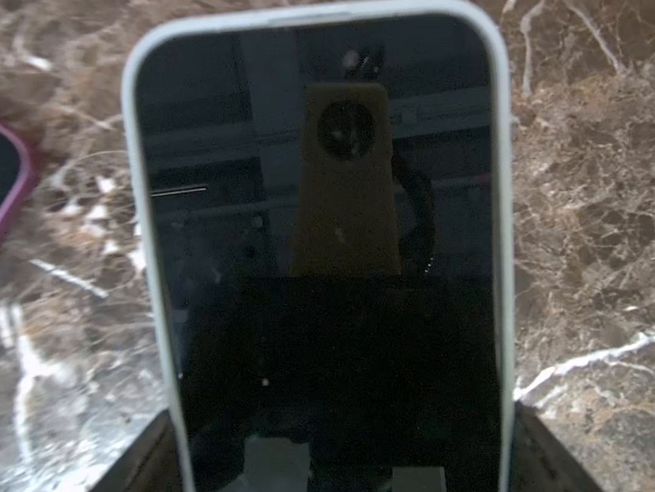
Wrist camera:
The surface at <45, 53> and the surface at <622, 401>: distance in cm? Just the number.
27.9
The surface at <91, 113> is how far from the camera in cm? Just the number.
15.5
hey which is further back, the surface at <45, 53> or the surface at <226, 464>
surface at <45, 53>
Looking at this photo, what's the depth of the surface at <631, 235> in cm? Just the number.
17.3
